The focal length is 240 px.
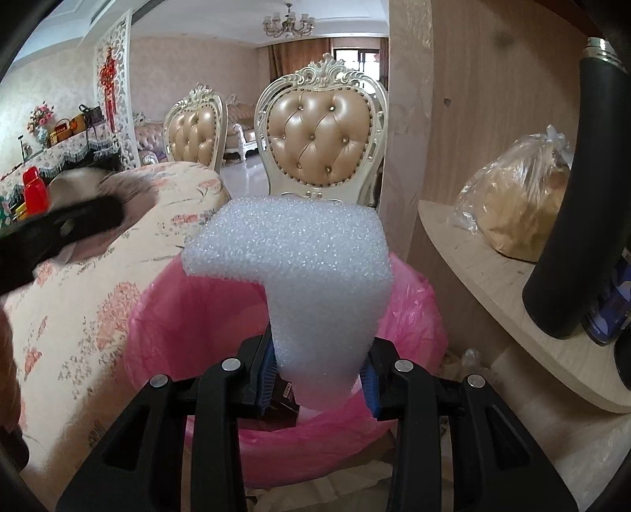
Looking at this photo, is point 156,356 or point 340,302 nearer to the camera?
point 340,302

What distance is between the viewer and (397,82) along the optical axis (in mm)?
234

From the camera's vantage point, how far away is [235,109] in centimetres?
391.0

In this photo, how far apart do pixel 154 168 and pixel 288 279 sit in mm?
899

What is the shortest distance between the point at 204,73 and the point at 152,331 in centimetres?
476.3

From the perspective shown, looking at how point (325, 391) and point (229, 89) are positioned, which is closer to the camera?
point (325, 391)

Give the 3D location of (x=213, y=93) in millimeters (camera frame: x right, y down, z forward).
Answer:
(-557, -893, 984)

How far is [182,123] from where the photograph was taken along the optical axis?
108.3 cm

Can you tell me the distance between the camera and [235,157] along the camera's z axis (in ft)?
11.851

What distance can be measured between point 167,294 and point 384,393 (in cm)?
19.4

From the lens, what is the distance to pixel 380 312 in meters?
0.067

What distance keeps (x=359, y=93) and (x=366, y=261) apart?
0.858 metres

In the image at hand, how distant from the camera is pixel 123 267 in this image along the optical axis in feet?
0.738

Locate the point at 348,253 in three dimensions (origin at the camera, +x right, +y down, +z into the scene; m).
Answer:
(0.008, -0.002, 0.067)

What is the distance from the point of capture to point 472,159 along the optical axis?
234 mm

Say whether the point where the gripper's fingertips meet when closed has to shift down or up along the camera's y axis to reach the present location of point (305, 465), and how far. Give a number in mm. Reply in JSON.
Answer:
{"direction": "down", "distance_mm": 63}

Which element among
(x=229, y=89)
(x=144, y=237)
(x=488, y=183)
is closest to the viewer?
(x=488, y=183)

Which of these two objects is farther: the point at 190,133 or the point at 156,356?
the point at 190,133

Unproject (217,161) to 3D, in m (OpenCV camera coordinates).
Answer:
(-0.536, -0.528, 1.142)

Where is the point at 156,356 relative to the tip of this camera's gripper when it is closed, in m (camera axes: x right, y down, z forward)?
(-0.120, 0.034, 0.011)

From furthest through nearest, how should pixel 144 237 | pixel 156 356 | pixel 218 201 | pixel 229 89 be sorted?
pixel 229 89 → pixel 218 201 → pixel 144 237 → pixel 156 356

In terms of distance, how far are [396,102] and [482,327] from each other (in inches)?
15.22

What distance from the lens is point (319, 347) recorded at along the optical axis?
7.5 centimetres

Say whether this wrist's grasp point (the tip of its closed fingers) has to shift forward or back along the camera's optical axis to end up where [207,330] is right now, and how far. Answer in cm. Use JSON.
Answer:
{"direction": "forward", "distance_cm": 9.7}

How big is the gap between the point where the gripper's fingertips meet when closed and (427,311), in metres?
0.076

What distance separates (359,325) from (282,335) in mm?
24

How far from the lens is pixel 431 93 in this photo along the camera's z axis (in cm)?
21.9
